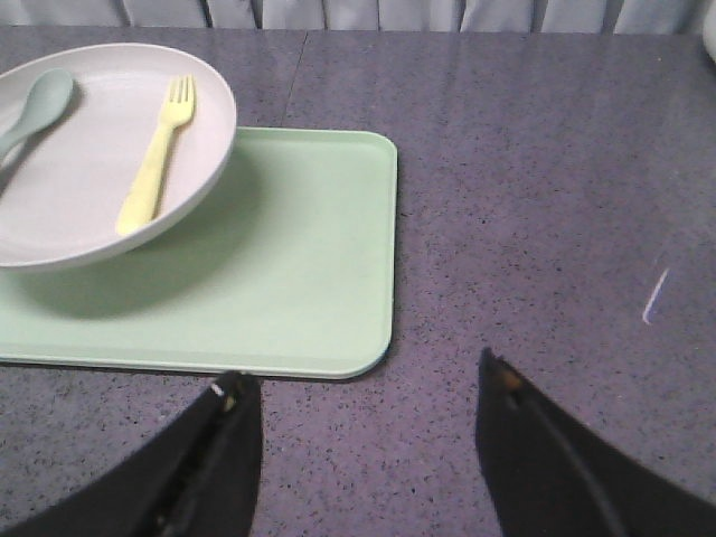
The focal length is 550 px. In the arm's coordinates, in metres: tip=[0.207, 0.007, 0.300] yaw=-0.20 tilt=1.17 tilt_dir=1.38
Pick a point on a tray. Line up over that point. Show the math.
Tray: at (303, 269)
Where the gripper would land: below the picture
Gap right in the picture ~ -0.048 m
Gap up in the picture ~ 0.221 m
Picture right, in the arm's axes = (cos(yaw), sin(yaw)) = (cos(-0.20), sin(-0.20)) = (0.980, -0.199)
Picture up, in the arm's axes = (-sin(yaw), cos(yaw)) = (0.199, 0.980)
Move = gap right * picture right + gap up * picture up = -0.048 * (0.980, -0.199) + 0.221 * (0.199, 0.980) = (-0.003, 0.226) m
Target = tip + move = (0.207, 0.007) + (-0.003, 0.226) = (0.204, 0.233) m
Distance to move = sqrt((-0.003)**2 + 0.226**2) = 0.226 m
Lined up already (within 0.02 m)? 0.226 >= 0.02, so no
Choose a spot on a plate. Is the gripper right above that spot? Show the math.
Plate: at (67, 189)
Where the gripper would land: below the picture
Gap right in the picture ~ -0.243 m
Gap up in the picture ~ 0.305 m
Picture right, in the arm's axes = (cos(yaw), sin(yaw)) = (cos(-0.20), sin(-0.20)) = (0.980, -0.199)
Picture up, in the arm's axes = (-sin(yaw), cos(yaw)) = (0.199, 0.980)
Move = gap right * picture right + gap up * picture up = -0.243 * (0.980, -0.199) + 0.305 * (0.199, 0.980) = (-0.177, 0.347) m
Target = tip + move = (0.207, 0.007) + (-0.177, 0.347) = (0.030, 0.354) m
Distance to move = sqrt((-0.177)**2 + 0.347**2) = 0.390 m
Lined up (within 0.02 m)? 0.390 >= 0.02, so no
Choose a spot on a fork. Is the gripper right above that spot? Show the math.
Fork: at (156, 156)
Where the gripper would land: below the picture
Gap right in the picture ~ -0.167 m
Gap up in the picture ~ 0.316 m
Picture right, in the arm's axes = (cos(yaw), sin(yaw)) = (cos(-0.20), sin(-0.20)) = (0.980, -0.199)
Picture up, in the arm's axes = (-sin(yaw), cos(yaw)) = (0.199, 0.980)
Move = gap right * picture right + gap up * picture up = -0.167 * (0.980, -0.199) + 0.316 * (0.199, 0.980) = (-0.101, 0.343) m
Target = tip + move = (0.207, 0.007) + (-0.101, 0.343) = (0.106, 0.350) m
Distance to move = sqrt((-0.101)**2 + 0.343**2) = 0.358 m
Lined up (within 0.02 m)? 0.358 >= 0.02, so no
